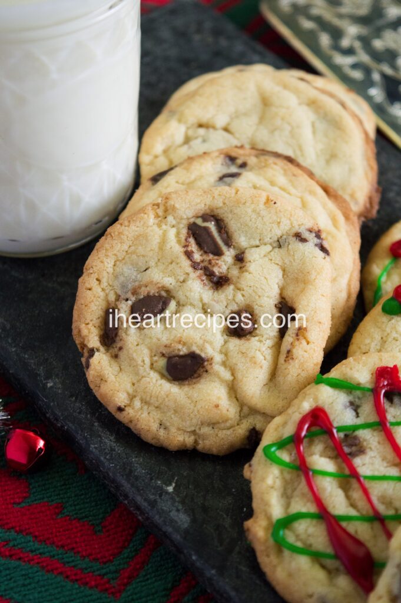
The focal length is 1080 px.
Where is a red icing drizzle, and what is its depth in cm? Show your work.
Location: (335, 529)
Edge pixels: (310, 411), (366, 591)
Span in pixels = sqrt((366 - 310)^2 + (591 - 411)^2) = 189 px
Actual span ≈ 4.5 cm
Depth = focal length * actual span / span in pixels = 1080 * 4.5 / 189 = 25.7 cm
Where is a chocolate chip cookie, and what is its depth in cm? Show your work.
Location: (198, 291)
Edge pixels: (124, 421), (289, 202)
Span in pixels = sqrt((289 - 124)^2 + (421 - 202)^2) = 274 px
Actual span ≈ 7.4 cm
Depth = focal length * actual span / span in pixels = 1080 * 7.4 / 274 = 29.2 cm
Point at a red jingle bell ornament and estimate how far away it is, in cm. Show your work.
Location: (23, 449)
Edge pixels: (12, 469), (34, 430)
Span in pixels = sqrt((34 - 12)^2 + (469 - 430)^2) = 45 px
Actual span ≈ 1.2 cm
Depth = focal length * actual span / span in pixels = 1080 * 1.2 / 45 = 28.8 cm
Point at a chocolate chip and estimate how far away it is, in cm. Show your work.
Location: (209, 234)
Edge pixels: (196, 218), (224, 252)
Span in pixels = sqrt((224 - 196)^2 + (252 - 218)^2) = 44 px
Actual span ≈ 1.2 cm
Depth = focal length * actual span / span in pixels = 1080 * 1.2 / 44 = 29.5 cm
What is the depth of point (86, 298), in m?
0.295
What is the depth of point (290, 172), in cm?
31.7
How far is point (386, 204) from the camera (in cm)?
36.0
